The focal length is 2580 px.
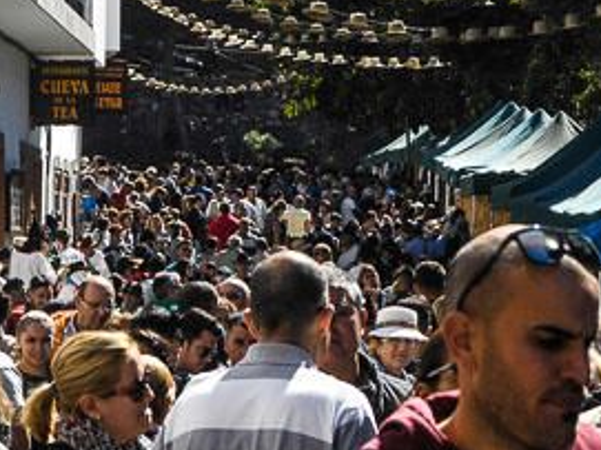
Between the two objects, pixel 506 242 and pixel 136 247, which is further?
pixel 136 247

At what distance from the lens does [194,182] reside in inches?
2749

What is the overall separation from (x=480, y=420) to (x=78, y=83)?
36461mm

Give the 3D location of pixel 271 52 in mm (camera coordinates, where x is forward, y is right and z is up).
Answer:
(48038, -538, 3230)

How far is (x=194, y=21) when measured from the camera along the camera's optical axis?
38.9 m

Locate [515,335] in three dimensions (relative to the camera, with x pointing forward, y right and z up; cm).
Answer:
(423, 35, -18)

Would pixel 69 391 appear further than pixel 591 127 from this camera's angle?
No

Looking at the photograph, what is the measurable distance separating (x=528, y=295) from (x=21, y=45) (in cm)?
3646

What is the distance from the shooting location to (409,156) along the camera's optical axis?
56.8m

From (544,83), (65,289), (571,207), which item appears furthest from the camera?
(544,83)

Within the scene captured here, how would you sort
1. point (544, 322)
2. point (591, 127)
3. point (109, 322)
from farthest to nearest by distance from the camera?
point (591, 127)
point (109, 322)
point (544, 322)

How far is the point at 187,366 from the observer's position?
12450 mm

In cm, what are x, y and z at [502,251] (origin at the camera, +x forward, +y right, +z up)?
(432, 34, -4)

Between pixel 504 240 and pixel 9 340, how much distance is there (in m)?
12.9

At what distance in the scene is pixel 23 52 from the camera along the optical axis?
4137cm

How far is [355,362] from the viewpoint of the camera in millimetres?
9935

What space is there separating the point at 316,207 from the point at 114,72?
1702 centimetres

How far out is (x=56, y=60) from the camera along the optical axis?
4144 cm

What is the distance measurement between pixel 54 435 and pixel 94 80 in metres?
32.8

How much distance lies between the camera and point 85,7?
4057cm

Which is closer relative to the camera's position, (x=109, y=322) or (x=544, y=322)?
(x=544, y=322)

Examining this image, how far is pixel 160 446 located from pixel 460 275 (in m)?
2.20

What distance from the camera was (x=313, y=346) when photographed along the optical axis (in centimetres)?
657
